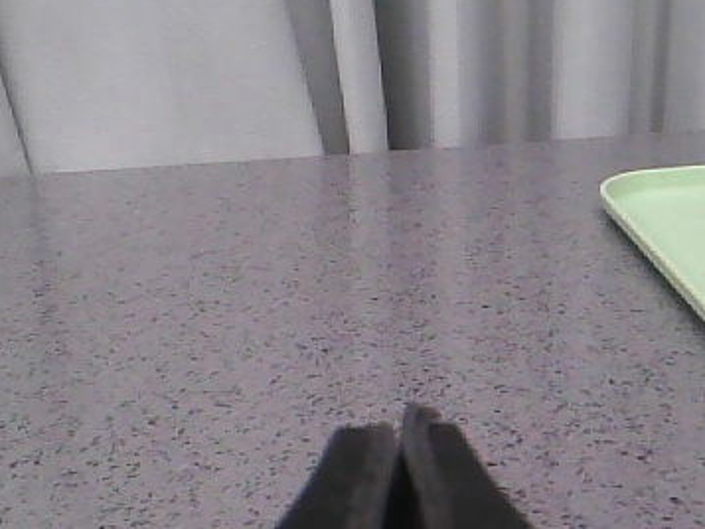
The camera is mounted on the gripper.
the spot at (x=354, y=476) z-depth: 10.2 cm.
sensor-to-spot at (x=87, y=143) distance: 65.3 cm.
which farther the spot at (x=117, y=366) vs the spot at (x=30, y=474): The spot at (x=117, y=366).
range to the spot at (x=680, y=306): 38.2 cm.
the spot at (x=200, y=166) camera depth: 65.7 cm.
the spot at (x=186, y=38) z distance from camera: 62.4 cm.
